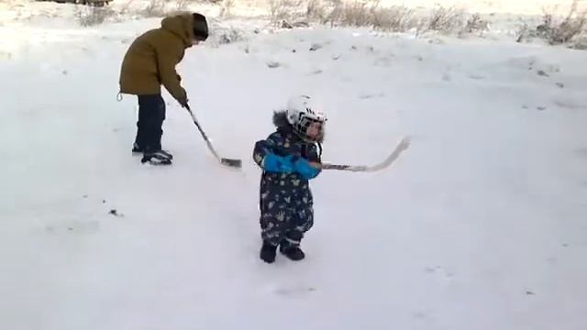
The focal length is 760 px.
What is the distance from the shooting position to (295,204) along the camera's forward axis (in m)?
4.23

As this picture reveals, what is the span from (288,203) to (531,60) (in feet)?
19.0

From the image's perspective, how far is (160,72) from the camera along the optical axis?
5836 mm

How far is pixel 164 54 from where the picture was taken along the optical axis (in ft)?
19.0

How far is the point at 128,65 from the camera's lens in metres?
5.85

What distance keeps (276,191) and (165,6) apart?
971 centimetres

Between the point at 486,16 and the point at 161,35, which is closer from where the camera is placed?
the point at 161,35

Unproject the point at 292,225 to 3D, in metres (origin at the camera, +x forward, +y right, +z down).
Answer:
(4.29, -0.01, 0.34)

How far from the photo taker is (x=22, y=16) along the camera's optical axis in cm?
1223

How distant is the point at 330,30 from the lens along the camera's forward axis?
1052 cm

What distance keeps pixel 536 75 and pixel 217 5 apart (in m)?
7.47

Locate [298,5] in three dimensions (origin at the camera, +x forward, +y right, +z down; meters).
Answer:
(13.41, 0.09, -2.79)

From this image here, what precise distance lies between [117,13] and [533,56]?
671cm

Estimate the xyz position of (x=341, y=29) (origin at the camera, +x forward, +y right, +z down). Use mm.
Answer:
(10742, 677, -1903)

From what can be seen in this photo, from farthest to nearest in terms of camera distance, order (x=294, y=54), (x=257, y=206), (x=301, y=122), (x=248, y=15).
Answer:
(x=248, y=15)
(x=294, y=54)
(x=257, y=206)
(x=301, y=122)

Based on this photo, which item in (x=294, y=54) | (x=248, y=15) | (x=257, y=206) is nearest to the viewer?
(x=257, y=206)

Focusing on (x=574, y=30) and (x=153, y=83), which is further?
(x=574, y=30)

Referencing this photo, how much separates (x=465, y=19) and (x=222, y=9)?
4.17 m

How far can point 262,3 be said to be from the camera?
571 inches

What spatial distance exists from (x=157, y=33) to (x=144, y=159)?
996mm

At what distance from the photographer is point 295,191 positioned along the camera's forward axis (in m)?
4.21

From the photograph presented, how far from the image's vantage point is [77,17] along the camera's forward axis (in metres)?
11.9
